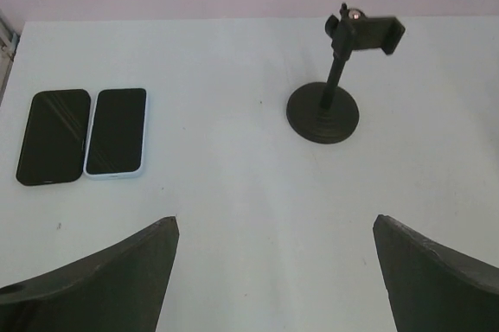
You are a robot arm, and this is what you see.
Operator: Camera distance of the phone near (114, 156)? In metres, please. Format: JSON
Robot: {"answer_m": 0.446}
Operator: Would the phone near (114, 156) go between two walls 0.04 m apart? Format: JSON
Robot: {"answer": false}
